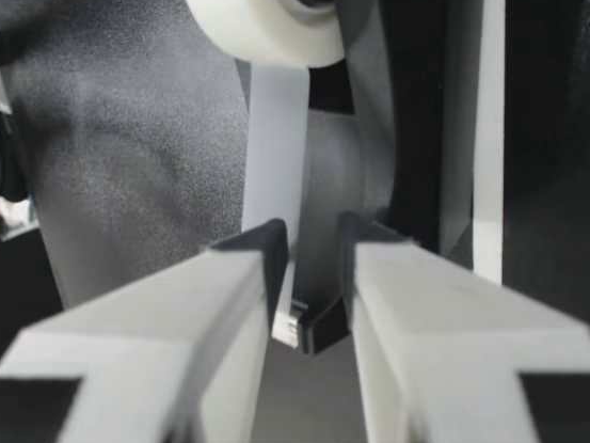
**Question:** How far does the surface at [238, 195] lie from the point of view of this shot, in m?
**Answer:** 0.267 m

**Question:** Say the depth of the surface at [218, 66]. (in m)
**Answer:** 0.246 m

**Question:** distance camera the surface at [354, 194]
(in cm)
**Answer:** 17.1 cm

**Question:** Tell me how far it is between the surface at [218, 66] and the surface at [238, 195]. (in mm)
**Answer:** 51 mm

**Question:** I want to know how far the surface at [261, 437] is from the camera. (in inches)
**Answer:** 13.0 in

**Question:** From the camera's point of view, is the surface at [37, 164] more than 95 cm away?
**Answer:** no

